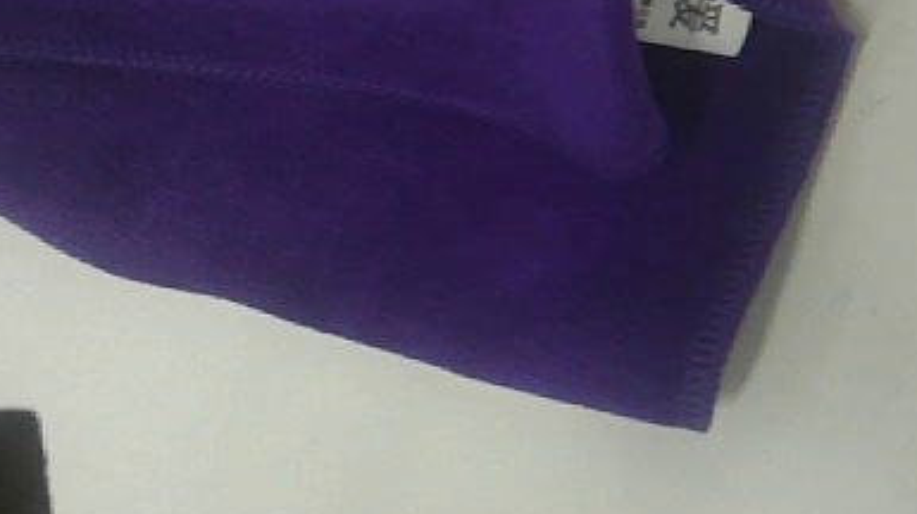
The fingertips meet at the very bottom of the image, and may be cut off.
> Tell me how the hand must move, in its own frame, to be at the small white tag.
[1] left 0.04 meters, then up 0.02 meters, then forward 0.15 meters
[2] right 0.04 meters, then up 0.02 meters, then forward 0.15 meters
2
